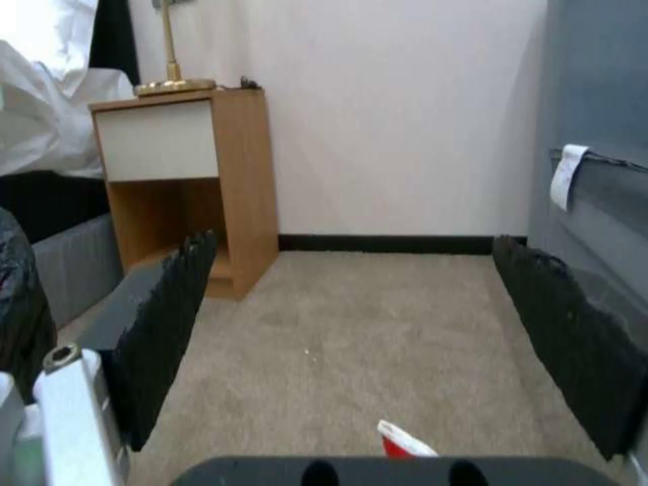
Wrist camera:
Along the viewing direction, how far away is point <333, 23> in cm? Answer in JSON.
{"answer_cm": 102.8}
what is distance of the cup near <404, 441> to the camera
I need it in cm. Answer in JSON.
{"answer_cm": 43.0}
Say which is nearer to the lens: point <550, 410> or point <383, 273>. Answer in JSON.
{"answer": "point <550, 410>"}
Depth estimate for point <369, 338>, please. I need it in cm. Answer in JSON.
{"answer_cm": 76.9}
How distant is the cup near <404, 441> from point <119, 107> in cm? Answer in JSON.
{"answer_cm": 93.1}
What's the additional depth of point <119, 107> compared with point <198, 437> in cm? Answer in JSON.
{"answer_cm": 30.4}
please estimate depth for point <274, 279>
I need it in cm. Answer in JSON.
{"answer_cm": 105.9}
